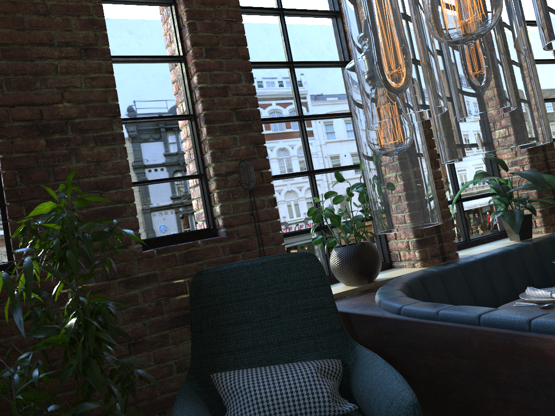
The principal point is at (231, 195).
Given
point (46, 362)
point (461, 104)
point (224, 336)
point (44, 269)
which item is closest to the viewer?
point (461, 104)

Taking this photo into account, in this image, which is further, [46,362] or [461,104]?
[46,362]

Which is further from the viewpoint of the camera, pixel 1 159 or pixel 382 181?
pixel 1 159

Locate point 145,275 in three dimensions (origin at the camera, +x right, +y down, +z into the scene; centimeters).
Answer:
(-38, 35, 210)

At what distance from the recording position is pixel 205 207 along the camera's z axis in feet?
7.96

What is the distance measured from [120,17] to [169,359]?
5.44 feet

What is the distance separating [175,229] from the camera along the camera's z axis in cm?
234

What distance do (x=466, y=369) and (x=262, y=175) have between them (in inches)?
49.1

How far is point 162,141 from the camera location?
93.6 inches

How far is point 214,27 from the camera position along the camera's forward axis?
2427mm

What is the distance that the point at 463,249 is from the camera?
10.9 ft

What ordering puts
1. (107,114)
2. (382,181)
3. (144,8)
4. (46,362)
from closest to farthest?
(382,181) → (46,362) → (107,114) → (144,8)

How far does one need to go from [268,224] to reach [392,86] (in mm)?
1944

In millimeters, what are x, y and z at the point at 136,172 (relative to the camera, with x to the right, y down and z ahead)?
(-460, -112, 2302)

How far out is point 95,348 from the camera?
5.03 feet

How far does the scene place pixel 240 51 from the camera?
2.47 meters

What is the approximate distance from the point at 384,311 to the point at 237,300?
620 millimetres

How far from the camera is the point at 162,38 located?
2.46m

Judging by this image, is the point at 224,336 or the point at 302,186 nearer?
the point at 224,336

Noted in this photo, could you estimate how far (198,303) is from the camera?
2049mm

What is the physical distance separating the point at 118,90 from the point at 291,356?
1463 mm

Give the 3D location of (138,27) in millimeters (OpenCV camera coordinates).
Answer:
(-475, -850, 2409)

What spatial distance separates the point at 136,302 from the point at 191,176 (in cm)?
67
